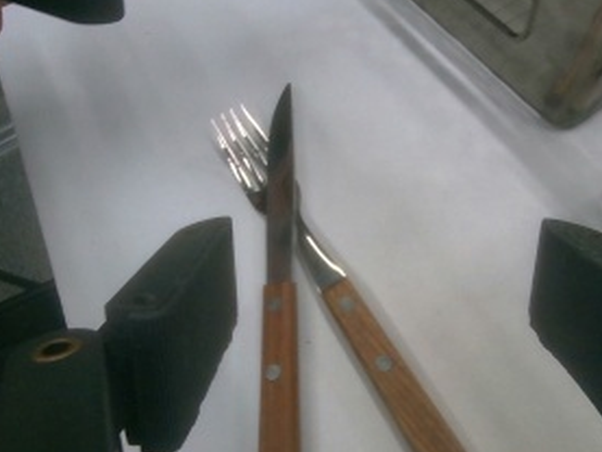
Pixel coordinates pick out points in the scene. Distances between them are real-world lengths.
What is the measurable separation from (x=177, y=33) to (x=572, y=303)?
276mm

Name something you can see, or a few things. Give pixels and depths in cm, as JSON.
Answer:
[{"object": "fork", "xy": [240, 146], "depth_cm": 24.4}, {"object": "knife", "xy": [279, 281], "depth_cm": 19.7}]

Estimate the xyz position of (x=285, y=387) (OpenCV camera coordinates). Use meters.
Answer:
(-0.005, 0.060, 0.178)

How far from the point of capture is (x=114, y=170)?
255 mm

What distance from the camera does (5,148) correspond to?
118.2cm

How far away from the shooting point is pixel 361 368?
0.612 feet

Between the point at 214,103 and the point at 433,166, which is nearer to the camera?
the point at 433,166

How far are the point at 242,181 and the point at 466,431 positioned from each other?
5.79 inches

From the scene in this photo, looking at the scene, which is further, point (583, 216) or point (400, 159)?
point (400, 159)

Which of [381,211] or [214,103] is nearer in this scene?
[381,211]

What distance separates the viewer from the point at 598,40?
0.163m

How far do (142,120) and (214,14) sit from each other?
0.278ft

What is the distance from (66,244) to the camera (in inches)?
9.49

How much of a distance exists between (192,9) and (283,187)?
0.502 ft

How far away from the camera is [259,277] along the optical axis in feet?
0.696

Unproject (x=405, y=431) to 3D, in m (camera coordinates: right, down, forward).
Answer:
(0.037, 0.072, 0.164)

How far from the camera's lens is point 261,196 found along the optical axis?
0.747 ft

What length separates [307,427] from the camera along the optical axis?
0.596 feet
